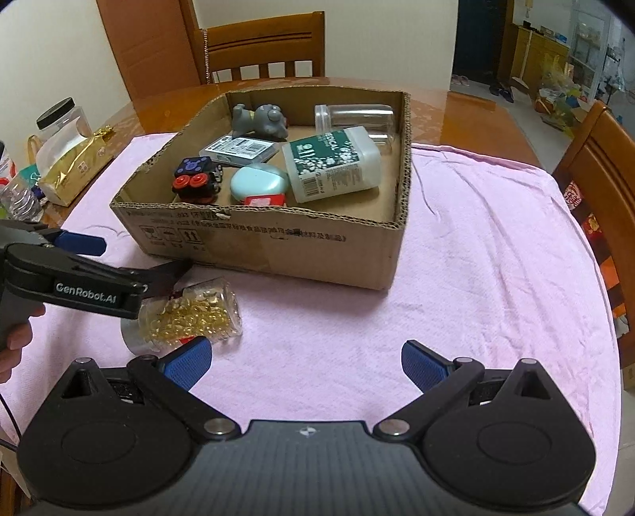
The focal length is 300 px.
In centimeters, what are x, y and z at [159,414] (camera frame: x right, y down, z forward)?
(-3.4, 3.2, 5.6)

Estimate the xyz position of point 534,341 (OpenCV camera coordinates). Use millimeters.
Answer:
(189, 57, 190)

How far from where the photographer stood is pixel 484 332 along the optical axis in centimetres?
20.5

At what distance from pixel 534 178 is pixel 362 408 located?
368mm

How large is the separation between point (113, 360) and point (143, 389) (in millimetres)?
203

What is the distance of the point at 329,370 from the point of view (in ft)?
0.675

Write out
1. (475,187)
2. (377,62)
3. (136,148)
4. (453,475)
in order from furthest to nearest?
(377,62) → (136,148) → (475,187) → (453,475)

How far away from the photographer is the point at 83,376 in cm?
7.0

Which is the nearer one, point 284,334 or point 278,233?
point 278,233

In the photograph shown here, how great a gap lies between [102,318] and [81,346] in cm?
3.9

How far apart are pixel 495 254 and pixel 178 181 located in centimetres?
32.5

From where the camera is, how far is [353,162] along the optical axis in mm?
240

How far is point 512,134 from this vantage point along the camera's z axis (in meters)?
0.377

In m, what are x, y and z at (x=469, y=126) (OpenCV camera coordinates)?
(0.262, -0.238, 0.386)

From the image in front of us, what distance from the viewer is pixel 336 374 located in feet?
0.669

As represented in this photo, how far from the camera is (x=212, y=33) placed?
62.9 cm

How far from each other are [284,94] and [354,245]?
276 mm

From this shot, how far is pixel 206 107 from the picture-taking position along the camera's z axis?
1.066 feet

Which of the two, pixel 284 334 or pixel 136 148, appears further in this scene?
pixel 136 148

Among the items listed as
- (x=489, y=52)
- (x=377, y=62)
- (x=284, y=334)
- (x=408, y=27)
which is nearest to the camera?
(x=284, y=334)

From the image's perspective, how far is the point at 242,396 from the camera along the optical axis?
0.655 ft

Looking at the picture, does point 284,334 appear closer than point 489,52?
Yes

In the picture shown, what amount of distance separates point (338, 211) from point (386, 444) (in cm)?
23.6
